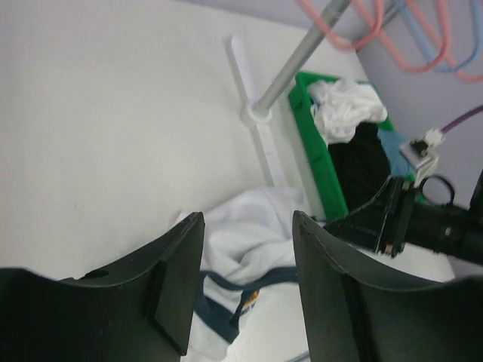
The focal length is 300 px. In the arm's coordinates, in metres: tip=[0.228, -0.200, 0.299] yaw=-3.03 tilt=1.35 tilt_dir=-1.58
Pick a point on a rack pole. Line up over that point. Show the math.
Rack pole: at (330, 14)
Where the gripper would land: (147, 282)
Gap right in the picture ≈ 0.139 m
Gap up in the picture ≈ 0.302 m
Picture right, in the arm's axes = (cos(yaw), sin(yaw)) = (cos(-3.03), sin(-3.03)) = (-0.994, -0.111)
Picture up, in the arm's axes = (-sin(yaw), cos(yaw)) = (0.111, -0.994)
Move = gap right × picture right + gap up × picture up = 0.139 × (-0.994, -0.111) + 0.302 × (0.111, -0.994) = (-0.105, -0.316) m
New position = tip + move = (0.228, -0.200) + (-0.105, -0.316) = (0.123, -0.516) m
Distance to move = √((-0.105)² + (-0.316)²) = 0.333 m
Lined up before the move (within 0.02 m)? 0.333 ≥ 0.02, so no
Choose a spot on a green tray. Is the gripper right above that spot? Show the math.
Green tray: at (326, 179)
Where the gripper would land: (147, 282)
Gap right in the picture ≈ 0.292 m
Gap up in the picture ≈ 0.197 m
Picture right, in the arm's axes = (cos(yaw), sin(yaw)) = (cos(-3.03), sin(-3.03)) = (-0.994, -0.111)
Picture up, in the arm's axes = (-sin(yaw), cos(yaw)) = (0.111, -0.994)
Move = gap right × picture right + gap up × picture up = 0.292 × (-0.994, -0.111) + 0.197 × (0.111, -0.994) = (-0.268, -0.228) m
New position = tip + move = (0.228, -0.200) + (-0.268, -0.228) = (-0.040, -0.428) m
Distance to move = √((-0.268)² + (-0.228)²) = 0.352 m
Lined up (within 0.02 m)? 0.352 ≥ 0.02, so no
